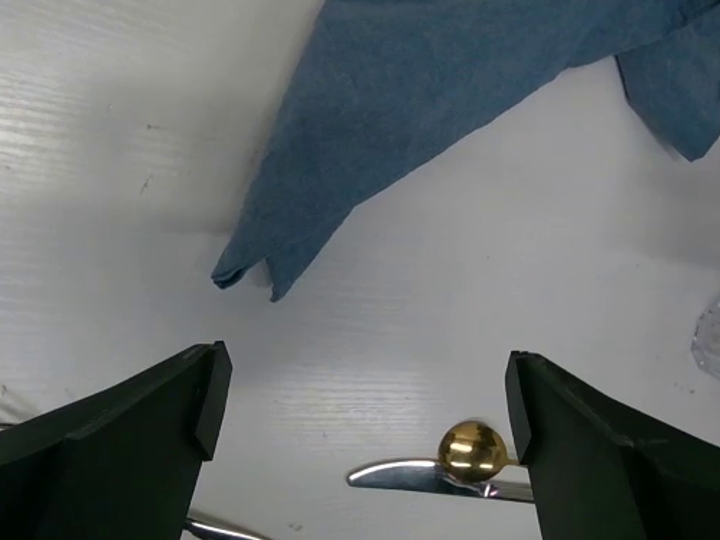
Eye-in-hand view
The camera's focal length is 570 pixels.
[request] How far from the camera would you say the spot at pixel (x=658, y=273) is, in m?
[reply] ~0.413 m
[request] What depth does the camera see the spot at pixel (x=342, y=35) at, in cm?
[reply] ~25.0 cm
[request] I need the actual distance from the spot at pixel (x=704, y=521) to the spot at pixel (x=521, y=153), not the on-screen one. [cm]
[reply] ~30.3 cm
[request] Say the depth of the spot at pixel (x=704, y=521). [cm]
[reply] ~5.8 cm
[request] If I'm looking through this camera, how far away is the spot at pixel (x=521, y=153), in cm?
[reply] ~33.9 cm
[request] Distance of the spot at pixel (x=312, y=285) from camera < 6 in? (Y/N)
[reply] N
